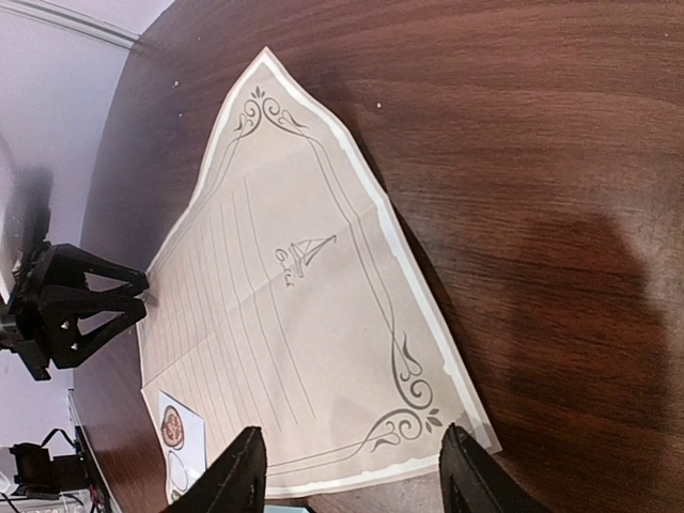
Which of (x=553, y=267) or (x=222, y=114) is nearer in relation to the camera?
(x=553, y=267)

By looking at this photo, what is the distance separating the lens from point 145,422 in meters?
0.26

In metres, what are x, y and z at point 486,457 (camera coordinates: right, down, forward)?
(0.032, 0.047, 0.070)

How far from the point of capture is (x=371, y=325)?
12.4 centimetres

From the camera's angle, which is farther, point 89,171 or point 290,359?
point 89,171

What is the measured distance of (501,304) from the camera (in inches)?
4.00

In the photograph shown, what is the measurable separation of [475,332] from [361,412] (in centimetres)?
5.0

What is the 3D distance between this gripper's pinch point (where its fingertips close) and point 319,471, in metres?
0.06

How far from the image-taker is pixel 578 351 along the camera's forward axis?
85 mm

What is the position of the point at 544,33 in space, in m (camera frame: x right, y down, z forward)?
(0.069, -0.077, 0.097)

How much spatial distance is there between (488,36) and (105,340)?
298mm

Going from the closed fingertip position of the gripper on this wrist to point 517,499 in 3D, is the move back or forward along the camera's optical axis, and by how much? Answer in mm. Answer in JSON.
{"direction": "back", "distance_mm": 38}

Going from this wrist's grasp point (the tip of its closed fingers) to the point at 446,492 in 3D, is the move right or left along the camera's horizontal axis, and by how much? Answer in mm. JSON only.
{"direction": "right", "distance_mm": 26}

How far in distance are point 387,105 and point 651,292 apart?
0.12 meters

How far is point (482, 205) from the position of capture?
0.357 ft

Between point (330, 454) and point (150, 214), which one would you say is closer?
point (330, 454)

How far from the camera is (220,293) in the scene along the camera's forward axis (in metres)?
0.19

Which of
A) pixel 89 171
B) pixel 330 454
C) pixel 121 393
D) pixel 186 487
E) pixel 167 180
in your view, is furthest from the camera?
pixel 89 171

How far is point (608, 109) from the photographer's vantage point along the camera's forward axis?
8.4 cm

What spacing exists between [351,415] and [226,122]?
0.480ft

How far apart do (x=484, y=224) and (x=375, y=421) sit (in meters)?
0.08

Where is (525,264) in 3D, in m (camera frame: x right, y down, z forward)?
(0.053, 0.003, 0.098)

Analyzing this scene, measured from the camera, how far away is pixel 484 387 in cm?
10.1

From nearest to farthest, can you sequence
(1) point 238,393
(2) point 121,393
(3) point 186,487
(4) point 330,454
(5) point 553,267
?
(5) point 553,267, (4) point 330,454, (1) point 238,393, (3) point 186,487, (2) point 121,393

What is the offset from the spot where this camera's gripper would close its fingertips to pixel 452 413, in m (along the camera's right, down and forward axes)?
(0.031, -0.006, 0.008)

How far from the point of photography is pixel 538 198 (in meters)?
0.10

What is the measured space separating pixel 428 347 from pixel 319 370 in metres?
0.05
